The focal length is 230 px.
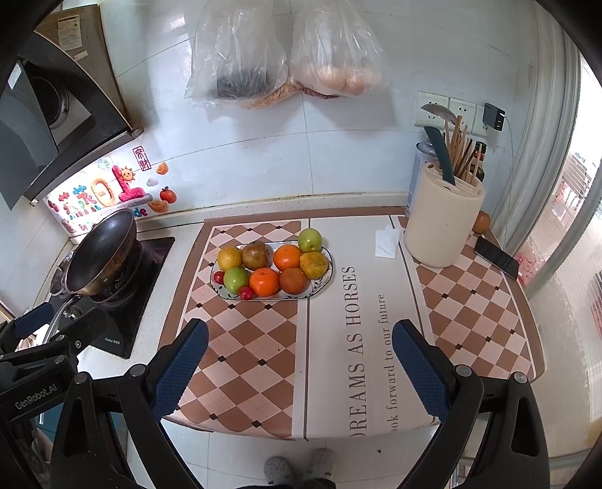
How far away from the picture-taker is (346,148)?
1.687ft

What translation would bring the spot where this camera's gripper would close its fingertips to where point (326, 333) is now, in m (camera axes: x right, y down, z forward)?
(0.050, 0.109, 0.289)

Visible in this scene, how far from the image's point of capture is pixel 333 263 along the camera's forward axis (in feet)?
1.72

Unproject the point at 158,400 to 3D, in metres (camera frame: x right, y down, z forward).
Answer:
(-0.051, 0.053, 0.061)

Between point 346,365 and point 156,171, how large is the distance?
0.69 m

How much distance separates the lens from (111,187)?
0.57 metres

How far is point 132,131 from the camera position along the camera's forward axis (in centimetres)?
38.1

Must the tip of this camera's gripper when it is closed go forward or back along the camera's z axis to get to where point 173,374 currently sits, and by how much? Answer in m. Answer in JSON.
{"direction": "back", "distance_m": 0.054}

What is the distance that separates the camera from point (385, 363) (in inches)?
14.27

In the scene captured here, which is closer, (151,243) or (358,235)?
(358,235)

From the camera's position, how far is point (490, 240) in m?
0.50

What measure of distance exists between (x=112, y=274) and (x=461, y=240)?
80.1cm

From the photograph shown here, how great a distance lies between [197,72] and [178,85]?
18.0cm

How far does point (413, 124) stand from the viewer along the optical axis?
1.455 ft

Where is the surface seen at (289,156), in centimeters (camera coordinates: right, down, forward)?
(-2.4, -24.5, 54.0)

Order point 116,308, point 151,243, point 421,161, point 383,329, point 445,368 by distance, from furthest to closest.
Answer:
point 151,243, point 116,308, point 421,161, point 383,329, point 445,368

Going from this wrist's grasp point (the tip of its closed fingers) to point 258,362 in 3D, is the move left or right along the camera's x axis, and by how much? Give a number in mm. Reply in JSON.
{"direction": "left", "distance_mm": 76}

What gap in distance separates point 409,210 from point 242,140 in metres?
0.47

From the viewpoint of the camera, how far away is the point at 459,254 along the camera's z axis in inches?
17.61

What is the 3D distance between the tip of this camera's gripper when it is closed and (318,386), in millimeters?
295

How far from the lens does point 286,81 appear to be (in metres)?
0.35

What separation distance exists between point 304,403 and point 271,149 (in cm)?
54.7

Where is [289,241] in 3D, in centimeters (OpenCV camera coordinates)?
(-2.5, -3.4, 55.4)

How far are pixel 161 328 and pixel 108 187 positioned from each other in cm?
53.5

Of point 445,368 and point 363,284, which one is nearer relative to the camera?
point 445,368

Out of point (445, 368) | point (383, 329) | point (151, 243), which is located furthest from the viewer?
point (151, 243)

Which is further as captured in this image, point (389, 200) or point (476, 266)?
point (389, 200)
